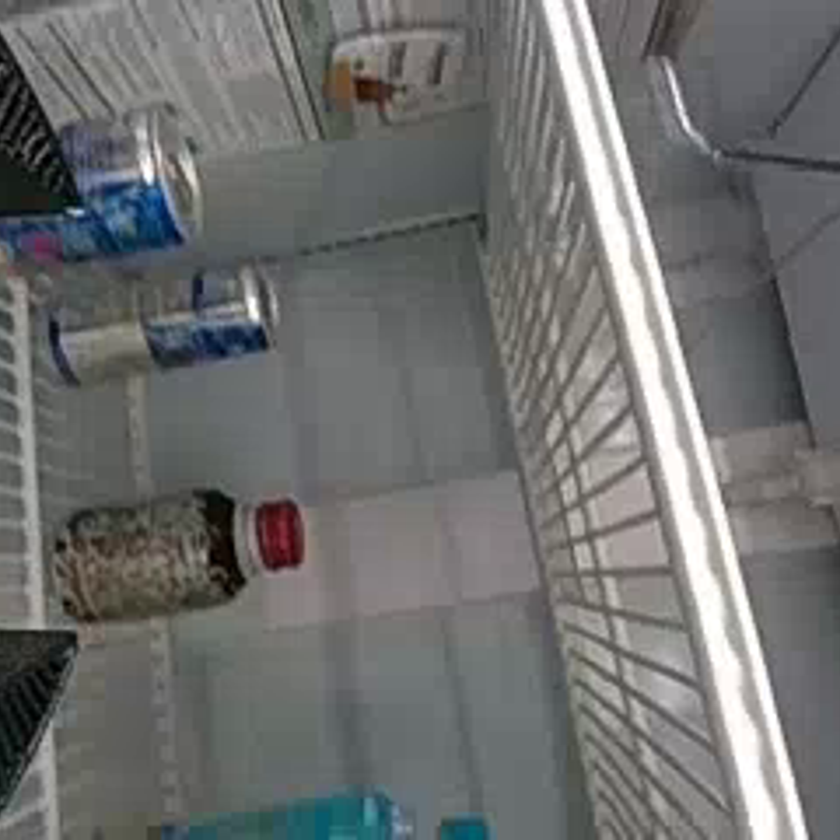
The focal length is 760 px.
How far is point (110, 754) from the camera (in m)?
0.458
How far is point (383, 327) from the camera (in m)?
0.585
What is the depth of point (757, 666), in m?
0.189
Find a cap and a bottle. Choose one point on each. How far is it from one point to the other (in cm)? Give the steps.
Cap: at (278, 516), depth: about 40.1 cm
Bottle: at (166, 554), depth: about 39.0 cm
Offset across the image: about 5.9 cm
Depth offset = 40.1 - 39.0 = 1.1 cm
Straight-line distance = sqrt(offset across the image^2 + depth offset^2) = sqrt(5.9^2 + 1.1^2) = 6.0 cm
